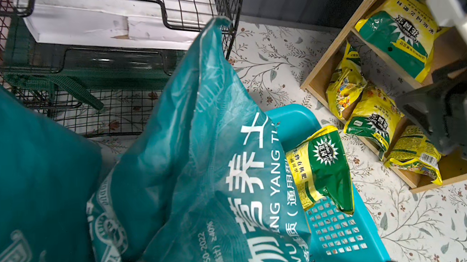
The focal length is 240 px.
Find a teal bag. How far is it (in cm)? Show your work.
Position in the image: (194, 206)
Edges: (87, 213), (292, 177)
Size in the image = sqrt((292 - 87)^2 + (213 - 177)^2) = 208 px
True size ≈ 14.1 cm
Depth = focal length * true size / size in the image = 240 * 14.1 / 208 = 16.3 cm
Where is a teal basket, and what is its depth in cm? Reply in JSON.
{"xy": [349, 251], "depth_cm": 34.3}
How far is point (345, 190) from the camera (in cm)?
29.8
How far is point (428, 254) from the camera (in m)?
0.455
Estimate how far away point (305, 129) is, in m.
0.365
